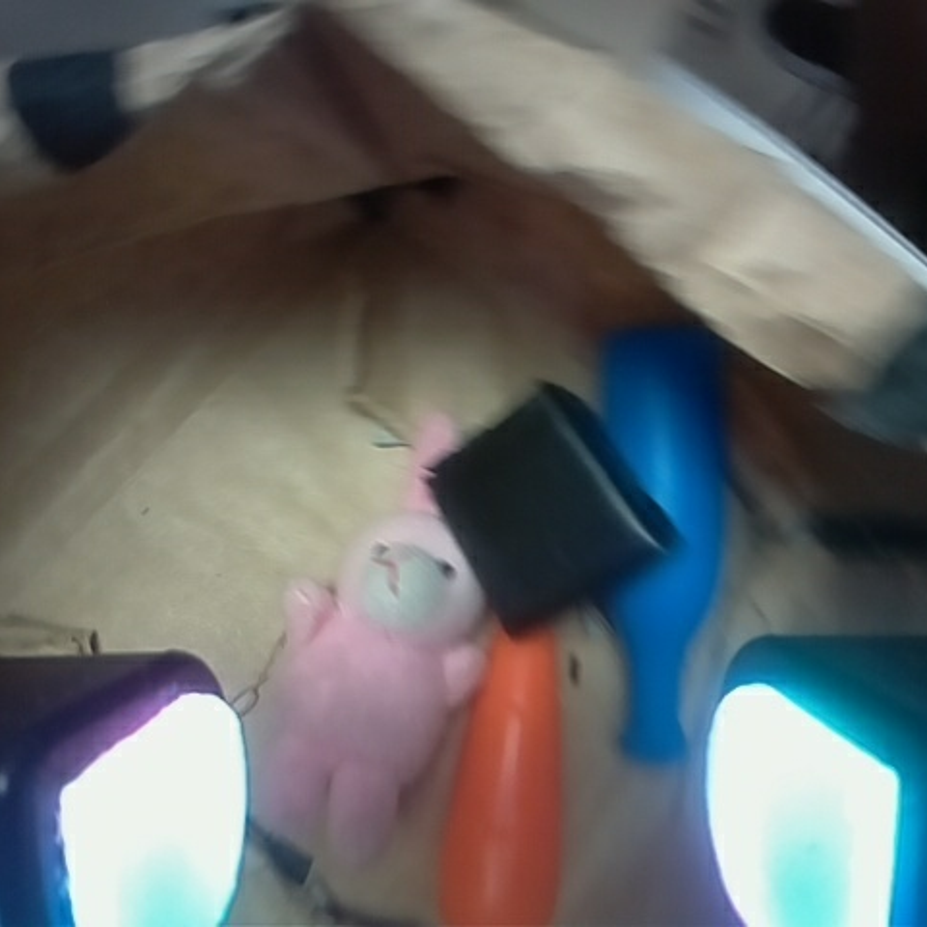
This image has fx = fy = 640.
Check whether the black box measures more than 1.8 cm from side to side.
Yes.
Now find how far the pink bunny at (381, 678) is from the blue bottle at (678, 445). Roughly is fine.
Estimated: 9 cm.
